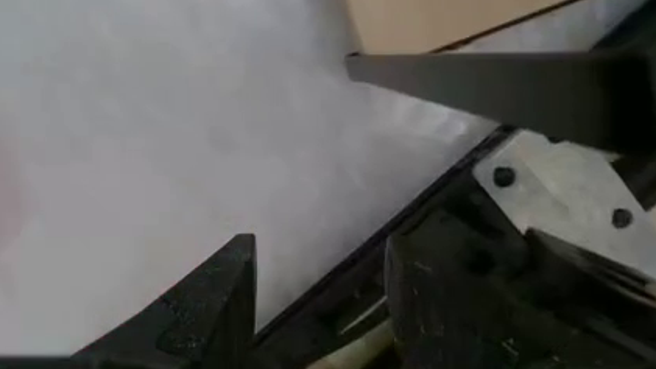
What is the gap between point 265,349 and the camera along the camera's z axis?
0.267 m

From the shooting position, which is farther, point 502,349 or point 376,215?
point 376,215

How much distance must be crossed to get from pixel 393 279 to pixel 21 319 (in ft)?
0.808

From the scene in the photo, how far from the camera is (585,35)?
0.833ft

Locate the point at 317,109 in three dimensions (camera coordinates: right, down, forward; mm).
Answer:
(-6, -38, 255)

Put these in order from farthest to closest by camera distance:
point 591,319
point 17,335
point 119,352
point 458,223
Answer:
point 17,335, point 458,223, point 591,319, point 119,352

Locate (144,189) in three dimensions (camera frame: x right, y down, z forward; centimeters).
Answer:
(-9.5, 0.2, 25.2)

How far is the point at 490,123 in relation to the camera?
0.267 m

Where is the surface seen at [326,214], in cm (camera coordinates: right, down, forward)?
(-0.2, 1.5, 26.9)

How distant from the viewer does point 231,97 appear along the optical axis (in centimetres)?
24.7

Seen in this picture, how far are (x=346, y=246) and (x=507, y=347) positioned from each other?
21.2cm

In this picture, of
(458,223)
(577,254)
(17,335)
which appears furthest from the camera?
(17,335)

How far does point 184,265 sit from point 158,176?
5.0cm

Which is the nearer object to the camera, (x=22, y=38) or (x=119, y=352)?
(x=119, y=352)

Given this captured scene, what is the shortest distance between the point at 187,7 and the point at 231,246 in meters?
0.174

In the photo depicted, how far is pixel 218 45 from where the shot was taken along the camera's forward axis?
0.788 feet

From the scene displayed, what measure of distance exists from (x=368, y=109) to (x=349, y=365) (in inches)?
5.36

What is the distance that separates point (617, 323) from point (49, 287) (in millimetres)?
255

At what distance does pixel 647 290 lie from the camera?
15.5 cm

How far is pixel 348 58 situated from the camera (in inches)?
9.59

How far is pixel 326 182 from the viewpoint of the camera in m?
0.265

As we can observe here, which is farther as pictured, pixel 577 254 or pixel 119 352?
pixel 577 254

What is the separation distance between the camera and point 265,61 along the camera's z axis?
0.245 metres
